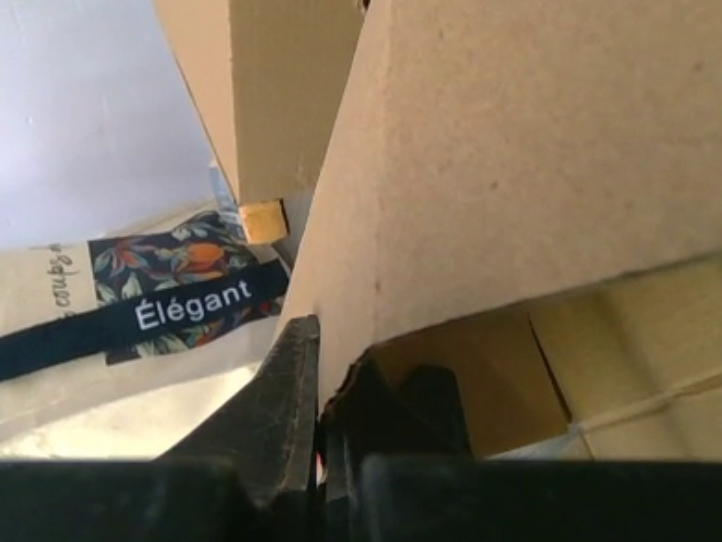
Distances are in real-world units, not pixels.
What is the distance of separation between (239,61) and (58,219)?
0.617 m

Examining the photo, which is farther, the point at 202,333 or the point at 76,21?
the point at 76,21

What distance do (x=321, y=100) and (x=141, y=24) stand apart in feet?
1.238

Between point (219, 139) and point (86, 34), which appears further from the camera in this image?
point (86, 34)

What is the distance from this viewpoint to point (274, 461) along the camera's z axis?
0.265 ft

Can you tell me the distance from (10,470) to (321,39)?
0.292m

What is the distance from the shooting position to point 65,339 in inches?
20.34

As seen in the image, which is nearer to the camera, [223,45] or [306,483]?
[306,483]

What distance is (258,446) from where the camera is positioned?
8.6 centimetres

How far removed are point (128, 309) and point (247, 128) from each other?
0.818 ft

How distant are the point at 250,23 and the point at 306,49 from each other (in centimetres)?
3.0

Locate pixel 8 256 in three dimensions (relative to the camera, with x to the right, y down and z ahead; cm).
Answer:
(-28.1, -1.2, 56.5)

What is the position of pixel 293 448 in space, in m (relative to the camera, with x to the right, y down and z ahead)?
(-0.008, 0.021, 0.085)

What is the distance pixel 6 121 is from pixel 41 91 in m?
0.050

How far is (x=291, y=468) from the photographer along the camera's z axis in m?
0.078

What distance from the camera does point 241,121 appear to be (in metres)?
0.329

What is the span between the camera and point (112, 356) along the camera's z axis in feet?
1.682

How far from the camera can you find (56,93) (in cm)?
66.9

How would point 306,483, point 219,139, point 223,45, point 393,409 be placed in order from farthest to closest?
point 219,139
point 223,45
point 393,409
point 306,483

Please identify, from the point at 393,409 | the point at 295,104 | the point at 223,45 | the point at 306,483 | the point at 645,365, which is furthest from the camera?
the point at 295,104

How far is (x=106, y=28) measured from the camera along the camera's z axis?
626 millimetres

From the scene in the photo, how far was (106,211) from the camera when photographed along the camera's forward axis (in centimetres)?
86.0

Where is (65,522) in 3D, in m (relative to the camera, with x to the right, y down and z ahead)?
(-0.013, 0.011, 0.033)
